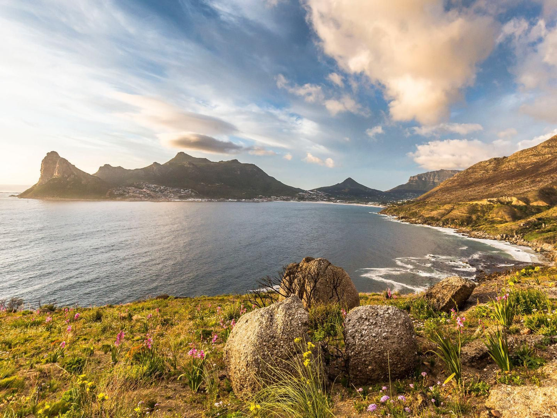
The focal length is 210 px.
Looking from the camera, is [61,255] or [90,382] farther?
[61,255]

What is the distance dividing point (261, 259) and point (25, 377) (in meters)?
51.7

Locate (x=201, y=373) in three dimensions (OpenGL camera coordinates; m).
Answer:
(-2.64, -5.62, -7.35)

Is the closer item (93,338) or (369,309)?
(369,309)

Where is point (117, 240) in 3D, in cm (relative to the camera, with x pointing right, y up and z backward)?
(-5580, -1101, -7444)

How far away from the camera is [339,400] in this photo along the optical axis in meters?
5.92

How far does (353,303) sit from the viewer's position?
15.2m

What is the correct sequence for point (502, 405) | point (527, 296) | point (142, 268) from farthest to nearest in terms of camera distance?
point (142, 268) > point (527, 296) > point (502, 405)

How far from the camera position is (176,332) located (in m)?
13.1

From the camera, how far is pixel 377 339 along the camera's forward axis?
661 centimetres

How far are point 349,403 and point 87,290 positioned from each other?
168ft

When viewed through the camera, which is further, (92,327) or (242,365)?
(92,327)

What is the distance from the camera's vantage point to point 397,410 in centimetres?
498

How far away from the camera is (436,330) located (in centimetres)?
656

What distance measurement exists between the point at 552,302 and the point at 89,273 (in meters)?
65.6

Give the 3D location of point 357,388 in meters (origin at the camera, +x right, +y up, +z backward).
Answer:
(2.30, -5.26, -6.30)

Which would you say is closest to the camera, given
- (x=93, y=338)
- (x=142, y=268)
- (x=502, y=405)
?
(x=502, y=405)

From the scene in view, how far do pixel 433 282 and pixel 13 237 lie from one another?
127809 millimetres

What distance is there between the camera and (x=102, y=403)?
5.58m

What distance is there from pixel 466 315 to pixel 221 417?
1070 centimetres

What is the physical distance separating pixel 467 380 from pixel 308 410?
4.16 m

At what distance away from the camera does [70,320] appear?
52.9 ft

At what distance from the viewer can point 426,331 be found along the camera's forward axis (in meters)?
8.36
